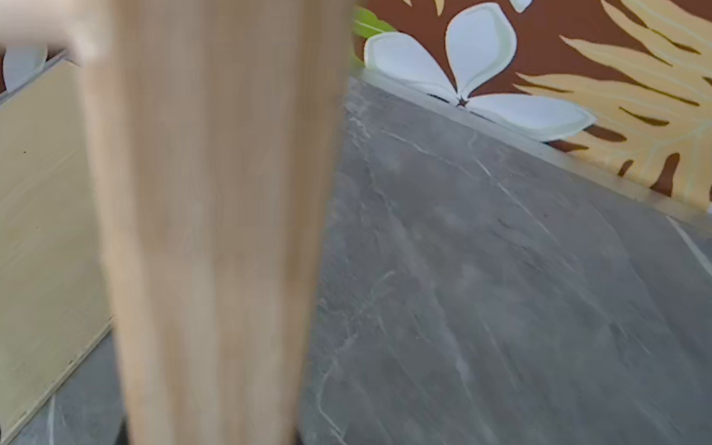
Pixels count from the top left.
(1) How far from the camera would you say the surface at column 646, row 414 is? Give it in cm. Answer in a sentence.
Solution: It's 44.3 centimeters away.
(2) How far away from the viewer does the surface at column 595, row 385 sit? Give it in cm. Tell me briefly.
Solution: Roughly 44.9 centimeters from the viewpoint.
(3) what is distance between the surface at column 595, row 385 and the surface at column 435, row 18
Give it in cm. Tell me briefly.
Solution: 31.5 centimeters
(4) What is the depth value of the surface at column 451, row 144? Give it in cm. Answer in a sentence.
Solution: It's roughly 56.4 centimeters from the lens.
